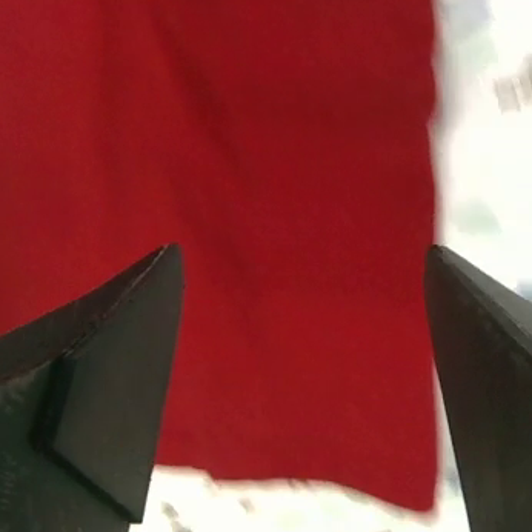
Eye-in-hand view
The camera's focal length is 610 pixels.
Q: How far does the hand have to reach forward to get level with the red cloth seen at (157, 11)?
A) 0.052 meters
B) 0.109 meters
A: B
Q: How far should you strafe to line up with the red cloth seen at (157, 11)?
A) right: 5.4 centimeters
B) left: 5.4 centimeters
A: B
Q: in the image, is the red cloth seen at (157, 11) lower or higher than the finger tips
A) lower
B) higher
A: B
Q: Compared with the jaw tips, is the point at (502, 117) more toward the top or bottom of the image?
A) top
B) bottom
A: A
